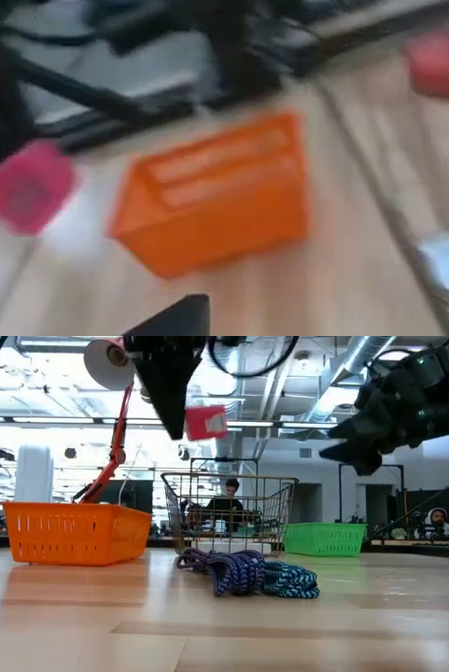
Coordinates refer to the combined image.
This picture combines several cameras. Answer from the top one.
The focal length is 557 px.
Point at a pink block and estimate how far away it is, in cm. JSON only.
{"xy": [27, 188], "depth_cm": 26.2}
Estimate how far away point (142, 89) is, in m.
0.734
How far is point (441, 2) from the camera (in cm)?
68.5
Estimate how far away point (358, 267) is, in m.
0.371
